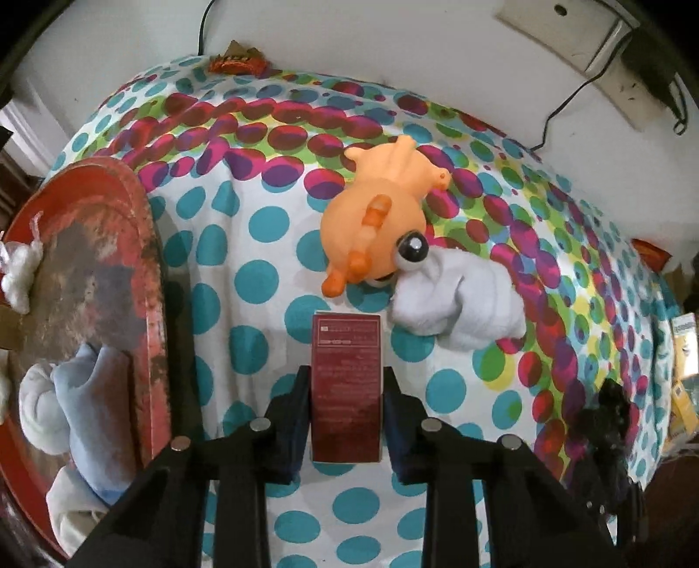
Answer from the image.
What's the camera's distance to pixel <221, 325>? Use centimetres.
approximately 11.8cm

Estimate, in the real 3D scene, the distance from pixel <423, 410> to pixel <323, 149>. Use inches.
approximately 6.7in

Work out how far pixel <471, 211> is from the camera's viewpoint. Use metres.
approximately 0.164m

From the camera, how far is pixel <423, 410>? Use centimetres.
approximately 9.0cm

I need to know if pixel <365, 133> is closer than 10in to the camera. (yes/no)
yes

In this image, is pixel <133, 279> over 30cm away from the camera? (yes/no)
no

